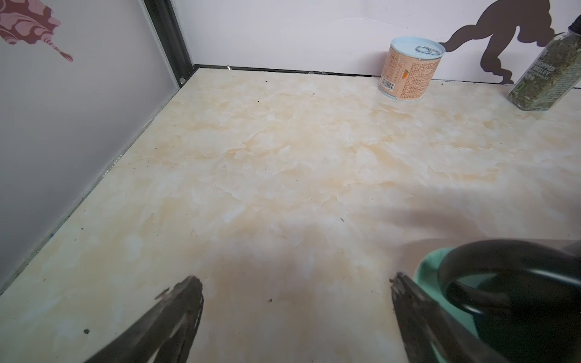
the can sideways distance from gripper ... Right 0.173 meters.
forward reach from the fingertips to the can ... 0.259 meters.
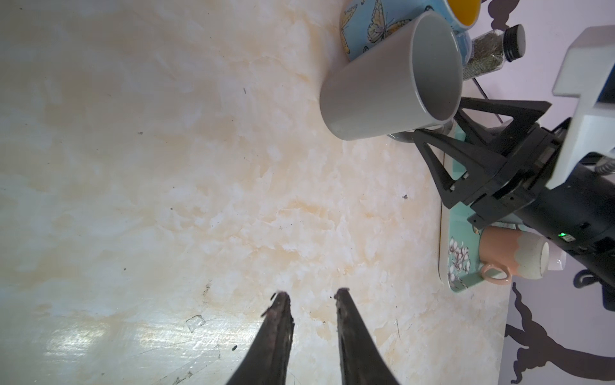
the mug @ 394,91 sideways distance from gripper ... Right 0.068 meters.
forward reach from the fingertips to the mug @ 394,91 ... 0.119 meters.
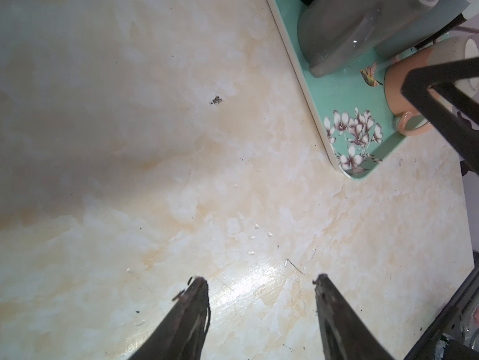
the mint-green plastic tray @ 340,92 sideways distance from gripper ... Right 0.116 meters.
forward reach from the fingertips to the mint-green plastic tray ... 0.239 meters.
